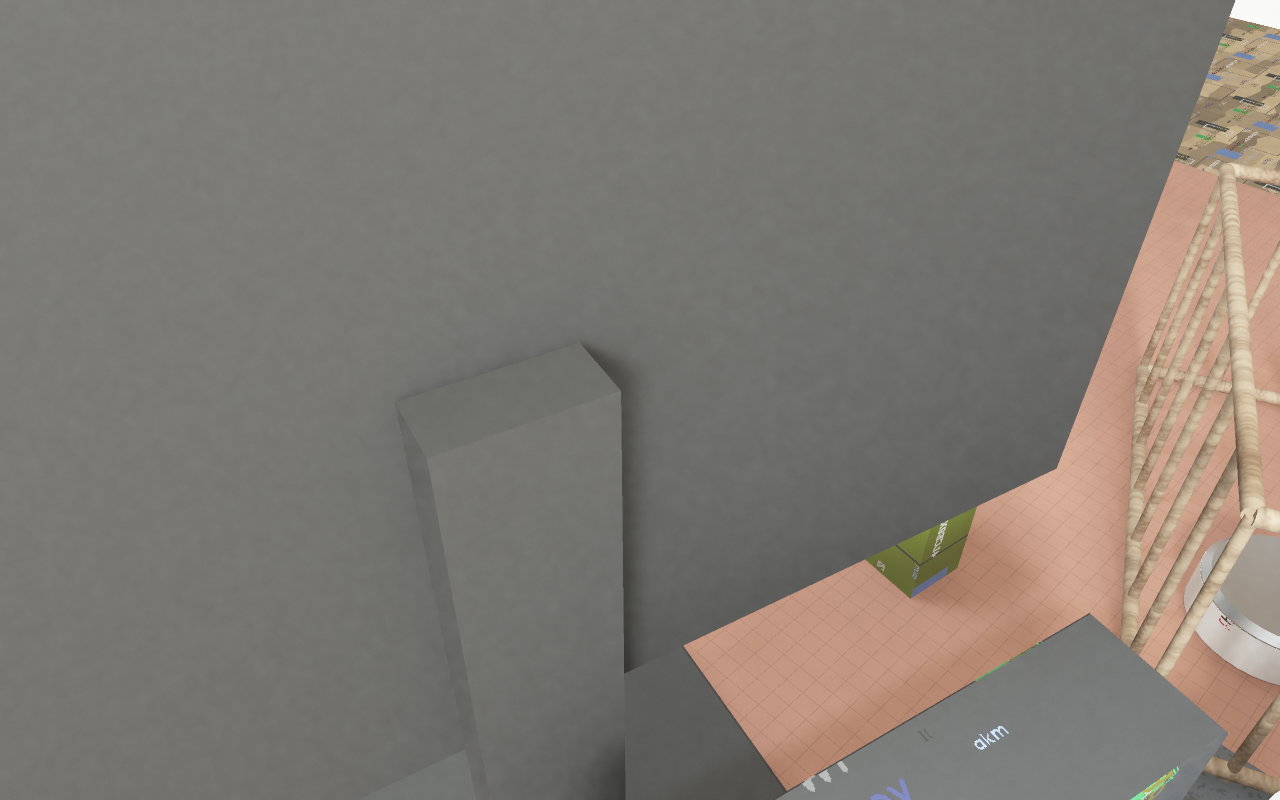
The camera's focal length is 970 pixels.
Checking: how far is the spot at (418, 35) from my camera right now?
About 20.9 cm.

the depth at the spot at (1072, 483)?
About 63.5 cm.

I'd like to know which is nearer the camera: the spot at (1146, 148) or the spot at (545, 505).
The spot at (545, 505).

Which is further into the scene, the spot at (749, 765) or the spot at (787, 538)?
The spot at (749, 765).

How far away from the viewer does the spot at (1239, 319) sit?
About 48.3 cm.

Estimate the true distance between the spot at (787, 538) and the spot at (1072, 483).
About 32.2 cm.

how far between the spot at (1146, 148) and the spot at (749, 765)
About 32.2 cm.

